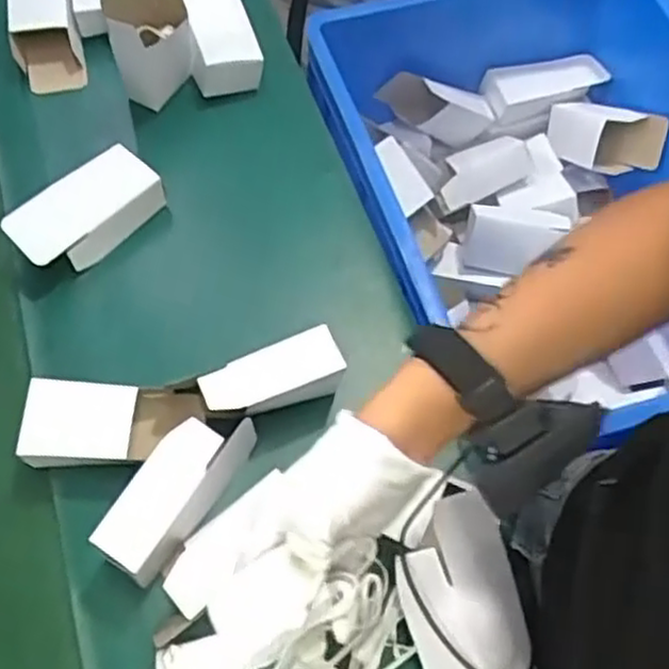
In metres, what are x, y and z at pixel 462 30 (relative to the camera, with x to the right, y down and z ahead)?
(0.157, -0.374, 0.931)

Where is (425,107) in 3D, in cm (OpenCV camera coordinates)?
(11.6, -29.2, 97.4)

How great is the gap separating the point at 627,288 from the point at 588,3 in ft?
2.136

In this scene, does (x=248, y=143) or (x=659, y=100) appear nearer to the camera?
(x=248, y=143)

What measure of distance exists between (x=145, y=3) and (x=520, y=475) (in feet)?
1.938

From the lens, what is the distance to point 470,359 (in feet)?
1.350

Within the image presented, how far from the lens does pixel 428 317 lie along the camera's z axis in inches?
27.63

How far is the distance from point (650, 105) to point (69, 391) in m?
0.757

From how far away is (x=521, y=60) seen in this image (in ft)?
3.326

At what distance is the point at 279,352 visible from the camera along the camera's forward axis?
625 mm

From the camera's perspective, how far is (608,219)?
0.419 meters

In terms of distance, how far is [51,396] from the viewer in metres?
0.613

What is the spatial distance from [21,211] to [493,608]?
0.520 m

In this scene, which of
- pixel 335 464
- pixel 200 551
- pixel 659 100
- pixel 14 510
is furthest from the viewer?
pixel 659 100

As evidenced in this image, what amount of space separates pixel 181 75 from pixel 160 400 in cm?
33.6

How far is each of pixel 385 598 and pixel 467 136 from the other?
2.112ft

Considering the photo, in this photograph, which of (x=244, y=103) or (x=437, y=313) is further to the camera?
(x=244, y=103)

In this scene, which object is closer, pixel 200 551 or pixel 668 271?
pixel 668 271

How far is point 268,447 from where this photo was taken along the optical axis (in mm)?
651

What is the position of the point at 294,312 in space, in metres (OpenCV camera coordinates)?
(-0.051, -0.029, 0.951)

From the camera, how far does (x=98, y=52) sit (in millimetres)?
829

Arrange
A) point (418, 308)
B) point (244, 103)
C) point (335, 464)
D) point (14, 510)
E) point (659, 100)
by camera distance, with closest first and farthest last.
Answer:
point (335, 464), point (14, 510), point (418, 308), point (244, 103), point (659, 100)

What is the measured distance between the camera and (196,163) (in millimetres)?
854
